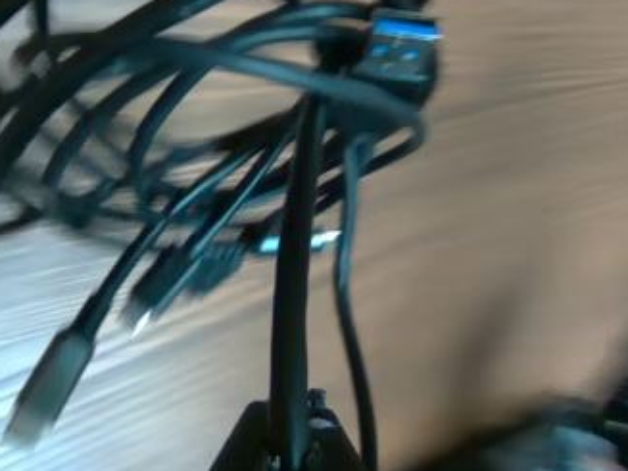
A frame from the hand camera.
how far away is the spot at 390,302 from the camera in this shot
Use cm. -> 46 cm
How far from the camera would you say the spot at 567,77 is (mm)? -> 483 mm
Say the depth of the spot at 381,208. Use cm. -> 42 cm
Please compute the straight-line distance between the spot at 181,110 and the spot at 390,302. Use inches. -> 8 in
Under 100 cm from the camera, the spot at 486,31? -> Yes
